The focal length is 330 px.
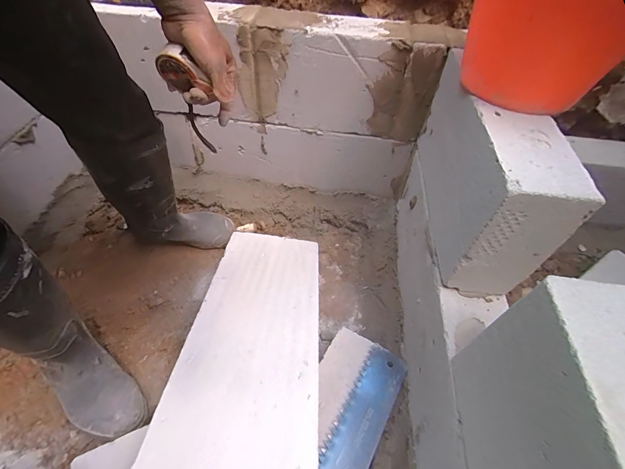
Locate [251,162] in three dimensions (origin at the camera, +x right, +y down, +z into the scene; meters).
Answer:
(-0.158, -0.184, 0.837)

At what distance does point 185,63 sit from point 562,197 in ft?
1.537

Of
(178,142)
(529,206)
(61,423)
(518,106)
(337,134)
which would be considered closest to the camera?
(529,206)

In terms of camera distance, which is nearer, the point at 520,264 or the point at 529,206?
the point at 529,206

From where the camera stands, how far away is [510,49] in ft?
1.105

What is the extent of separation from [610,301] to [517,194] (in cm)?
12.4

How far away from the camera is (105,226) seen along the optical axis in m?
0.832

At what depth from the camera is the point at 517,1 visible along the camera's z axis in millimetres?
301

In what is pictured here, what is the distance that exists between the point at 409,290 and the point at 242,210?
486mm

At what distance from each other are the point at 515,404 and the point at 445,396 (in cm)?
14.1

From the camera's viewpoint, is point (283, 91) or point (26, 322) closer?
point (26, 322)

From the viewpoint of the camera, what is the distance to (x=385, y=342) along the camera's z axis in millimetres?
649

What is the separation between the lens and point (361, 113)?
695 mm

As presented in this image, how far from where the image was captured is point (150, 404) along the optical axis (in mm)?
589

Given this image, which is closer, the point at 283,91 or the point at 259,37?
the point at 259,37

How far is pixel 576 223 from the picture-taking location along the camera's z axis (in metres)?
0.363

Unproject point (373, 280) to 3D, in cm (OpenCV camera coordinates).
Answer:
(14.5, 11.0, 77.5)

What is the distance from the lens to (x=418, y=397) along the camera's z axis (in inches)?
20.35

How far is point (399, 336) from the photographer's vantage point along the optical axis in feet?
2.090

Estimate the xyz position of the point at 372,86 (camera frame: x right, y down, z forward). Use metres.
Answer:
(0.119, -0.296, 0.651)

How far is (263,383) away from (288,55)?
0.577 m

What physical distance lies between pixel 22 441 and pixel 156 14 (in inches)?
30.93

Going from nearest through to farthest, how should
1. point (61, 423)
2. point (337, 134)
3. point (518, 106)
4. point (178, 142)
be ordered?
point (518, 106) → point (61, 423) → point (337, 134) → point (178, 142)
